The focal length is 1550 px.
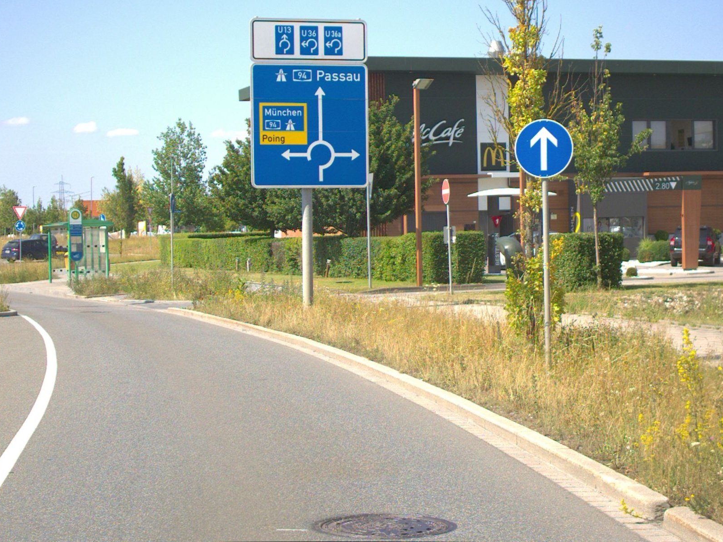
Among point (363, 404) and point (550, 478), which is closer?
point (550, 478)

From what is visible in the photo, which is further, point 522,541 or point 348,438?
point 348,438

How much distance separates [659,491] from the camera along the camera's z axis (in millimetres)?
9058

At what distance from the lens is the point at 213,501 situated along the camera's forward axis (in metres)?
9.22

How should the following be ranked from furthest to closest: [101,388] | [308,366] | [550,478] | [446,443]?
[308,366], [101,388], [446,443], [550,478]

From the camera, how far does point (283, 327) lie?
27.0 metres

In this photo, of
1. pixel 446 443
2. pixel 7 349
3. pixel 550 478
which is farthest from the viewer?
pixel 7 349

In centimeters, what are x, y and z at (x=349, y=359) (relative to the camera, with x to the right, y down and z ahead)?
(-16, 117, 2065)

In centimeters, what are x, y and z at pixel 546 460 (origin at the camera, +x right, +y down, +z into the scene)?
(131, 133, 1099)

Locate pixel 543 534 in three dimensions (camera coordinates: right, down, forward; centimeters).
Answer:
(96, 138, 817)

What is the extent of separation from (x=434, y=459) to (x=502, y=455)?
0.54 meters

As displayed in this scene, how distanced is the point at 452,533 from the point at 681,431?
9.40ft

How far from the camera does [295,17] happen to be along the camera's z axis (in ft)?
107

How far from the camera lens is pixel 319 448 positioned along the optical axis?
37.9 feet

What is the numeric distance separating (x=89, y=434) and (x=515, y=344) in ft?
18.2

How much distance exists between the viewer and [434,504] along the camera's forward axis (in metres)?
9.17

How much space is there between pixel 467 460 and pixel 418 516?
223cm

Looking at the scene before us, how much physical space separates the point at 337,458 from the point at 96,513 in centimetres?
265

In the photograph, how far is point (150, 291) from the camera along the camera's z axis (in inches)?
1805

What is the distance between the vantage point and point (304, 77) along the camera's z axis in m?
32.4

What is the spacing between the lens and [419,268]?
159 feet

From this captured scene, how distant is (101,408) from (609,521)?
284 inches

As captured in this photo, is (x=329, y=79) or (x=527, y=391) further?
(x=329, y=79)
